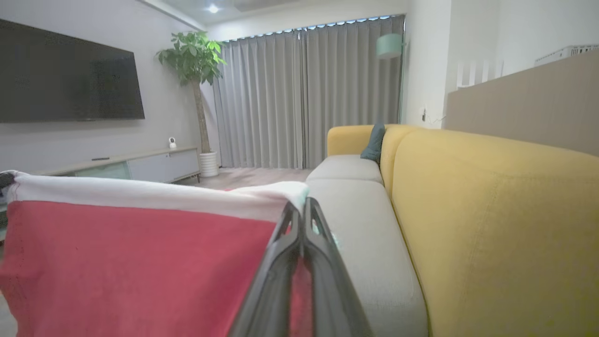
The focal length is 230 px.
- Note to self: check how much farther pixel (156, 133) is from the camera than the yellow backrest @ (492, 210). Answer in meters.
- 2.513 meters
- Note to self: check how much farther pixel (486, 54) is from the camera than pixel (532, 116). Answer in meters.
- 0.679 meters
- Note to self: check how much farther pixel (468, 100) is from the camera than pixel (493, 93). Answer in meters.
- 0.263 meters
